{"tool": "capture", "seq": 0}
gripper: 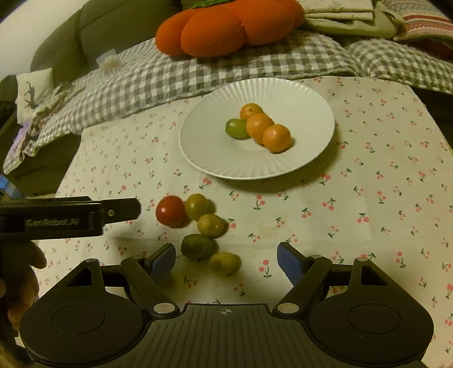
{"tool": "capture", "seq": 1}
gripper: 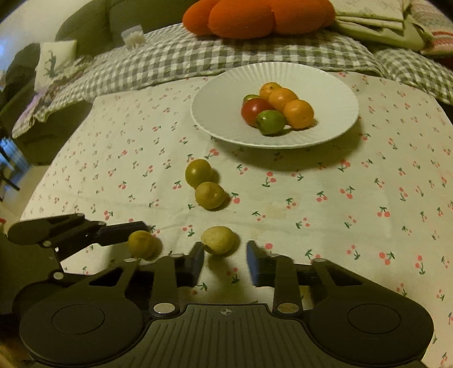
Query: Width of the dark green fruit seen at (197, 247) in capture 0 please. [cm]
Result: 3.3 cm
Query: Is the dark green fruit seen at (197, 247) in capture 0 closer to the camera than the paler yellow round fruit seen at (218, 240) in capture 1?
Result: no
